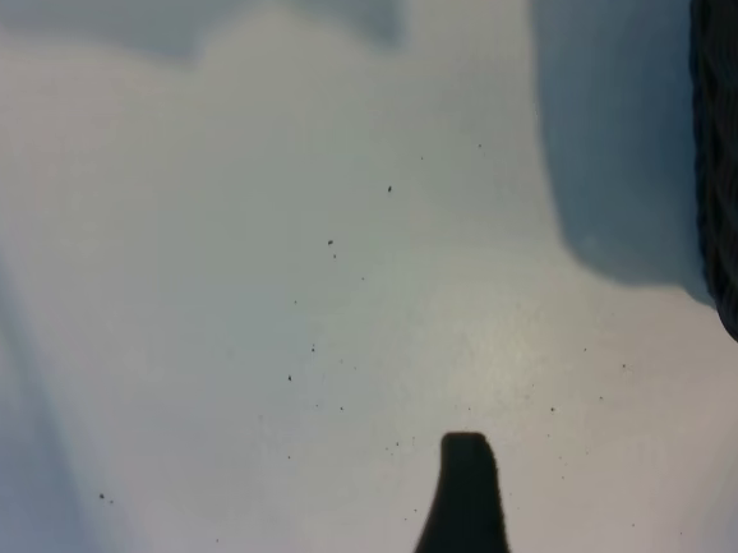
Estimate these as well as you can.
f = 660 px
Need depth of point 729,451 from the camera. No need to be exact. 25cm
From this vantage point, how far off is point 705,3? No need to be exact. 20cm
How far is point 391,130 away from point 705,3? No need to be exact. 10cm
Depth estimate for point 612,28, please. No need to be exact. 21cm
How far off is point 391,130 from whoever took this picture? No need to be exact. 21cm
Point 610,408 or point 469,63, farther from camera? point 610,408
